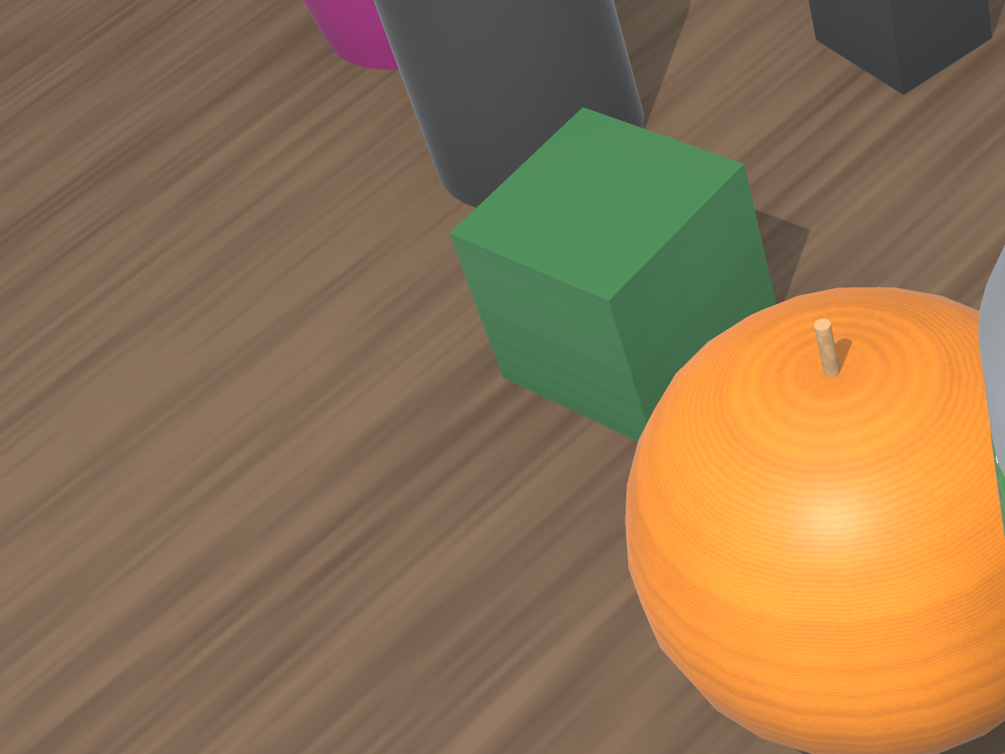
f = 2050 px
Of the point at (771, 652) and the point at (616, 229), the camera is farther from the point at (616, 229).
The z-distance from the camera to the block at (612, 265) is 38.6 cm.
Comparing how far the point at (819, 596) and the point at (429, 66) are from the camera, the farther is the point at (429, 66).
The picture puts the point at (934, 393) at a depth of 30.6 cm.
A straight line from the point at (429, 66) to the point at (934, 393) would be 17.6 cm long.
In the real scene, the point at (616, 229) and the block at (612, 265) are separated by 1.0 cm, point to point.
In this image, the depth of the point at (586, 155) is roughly 41.1 cm.
